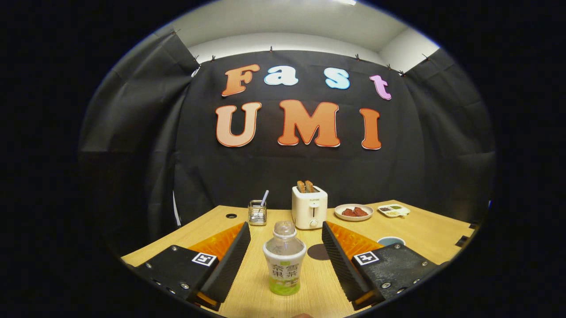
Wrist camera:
The range from the camera to the dark round coaster seen at <318, 251> is 31.5 cm.
The vector from the spot at pixel <237, 149> to the dark round coaster seen at <318, 251> has a length of 68.5 cm.
Relative to the camera, the spot at pixel <197, 182> sits at a depth of 76.7 cm.
The spot at pixel <311, 69> has a depth from the camera of 80.1 cm.
The Euclidean distance from the spot at pixel <197, 182> to the spot at pixel <388, 85> measures 167.3 cm.
Taking depth into account, the spot at pixel <311, 69> and the spot at pixel <219, 91> are 65.9 cm apart.
